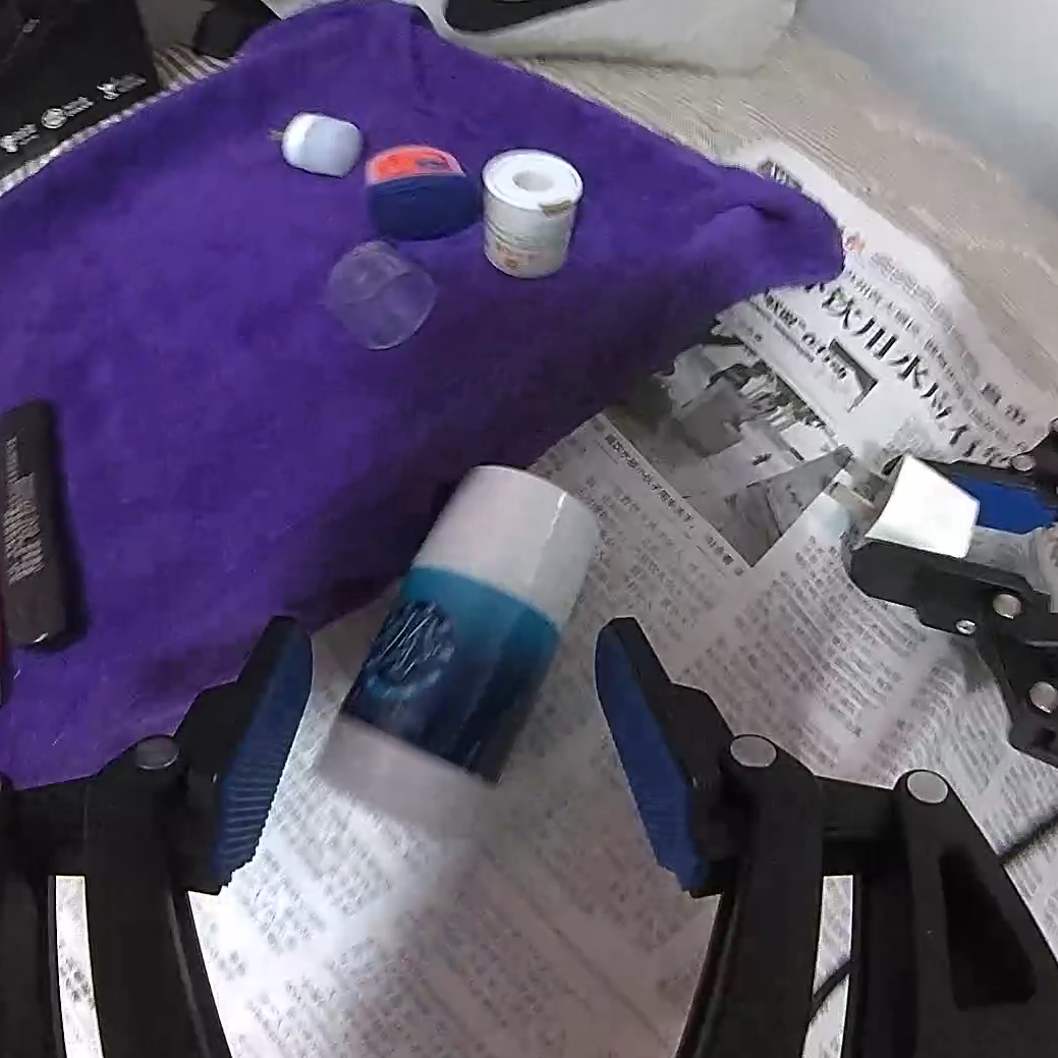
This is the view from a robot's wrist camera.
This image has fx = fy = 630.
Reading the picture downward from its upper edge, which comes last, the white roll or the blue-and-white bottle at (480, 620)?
The blue-and-white bottle.
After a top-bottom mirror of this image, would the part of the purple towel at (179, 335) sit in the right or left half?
Left.
